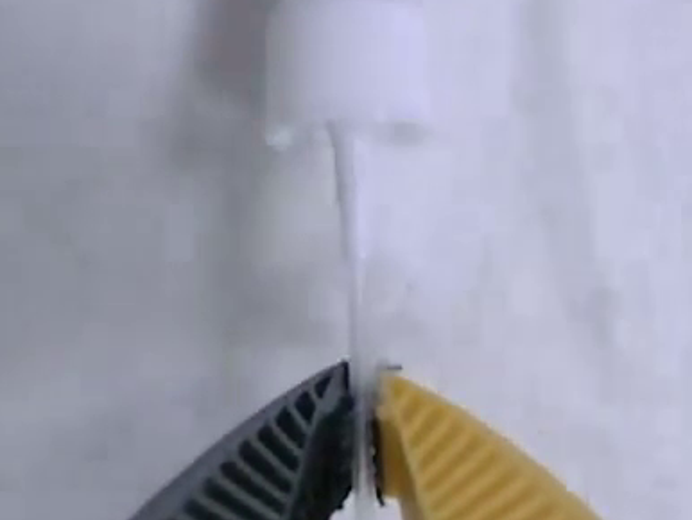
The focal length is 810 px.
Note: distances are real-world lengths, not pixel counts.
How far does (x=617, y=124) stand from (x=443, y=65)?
0.042 m

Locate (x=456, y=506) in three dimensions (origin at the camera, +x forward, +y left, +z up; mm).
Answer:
(106, -15, -33)

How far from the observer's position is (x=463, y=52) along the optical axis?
6.71 inches

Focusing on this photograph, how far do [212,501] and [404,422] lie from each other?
0.112 feet

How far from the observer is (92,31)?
6.28 inches

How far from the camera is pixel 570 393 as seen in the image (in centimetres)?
18.2

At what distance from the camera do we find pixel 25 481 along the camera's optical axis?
165 millimetres

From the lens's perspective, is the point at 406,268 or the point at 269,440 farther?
the point at 406,268

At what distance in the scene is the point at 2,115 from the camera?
0.160 meters

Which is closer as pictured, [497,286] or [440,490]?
[440,490]

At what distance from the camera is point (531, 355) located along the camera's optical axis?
0.590ft

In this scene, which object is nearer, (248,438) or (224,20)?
(248,438)

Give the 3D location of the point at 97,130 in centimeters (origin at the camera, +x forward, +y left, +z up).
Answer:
(16.1, 4.7, 2.5)

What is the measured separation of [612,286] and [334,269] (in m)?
0.065

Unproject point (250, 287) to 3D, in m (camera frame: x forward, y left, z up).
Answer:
(0.165, 0.019, -0.006)

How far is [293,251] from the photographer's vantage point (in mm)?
167

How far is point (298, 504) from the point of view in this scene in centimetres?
10.3

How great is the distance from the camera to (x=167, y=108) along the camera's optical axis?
0.162m

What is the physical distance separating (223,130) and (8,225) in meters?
0.044

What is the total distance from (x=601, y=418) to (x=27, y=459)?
0.122 m
